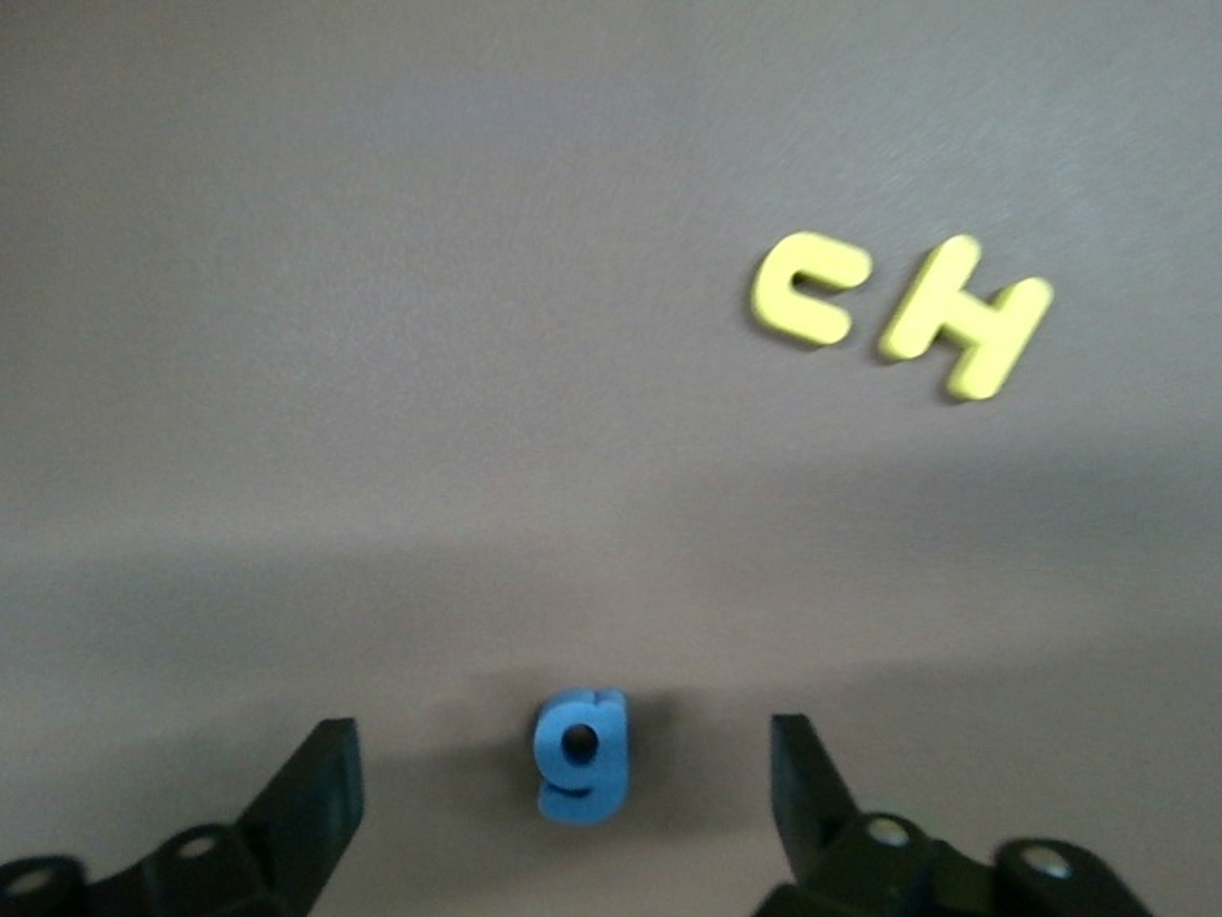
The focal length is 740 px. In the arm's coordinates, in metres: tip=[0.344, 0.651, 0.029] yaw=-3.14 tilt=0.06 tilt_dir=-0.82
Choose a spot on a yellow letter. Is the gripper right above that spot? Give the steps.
Yellow letter: at (995, 333)
Where the gripper would land: (576, 681)
Offset right in the picture ≈ 0.103 m
Offset up in the picture ≈ 0.088 m
Picture right, in the arm's axes = (cos(yaw), sin(yaw)) = (cos(-3.14), sin(-3.14)) = (-1.000, -0.002)
Picture up, in the arm's axes = (-sin(yaw), cos(yaw)) = (0.002, -1.000)
Move = offset right · picture right + offset up · picture up = 0.103 · (-1.000, -0.002) + 0.088 · (0.002, -1.000) = (-0.103, -0.088) m
Target = tip + move = (0.344, 0.651) + (-0.103, -0.088) = (0.241, 0.563) m
Distance to move = √((-0.103)² + (-0.088)²) = 0.135 m
Lined up (within 0.02 m)? 0.135 ≥ 0.02, so no
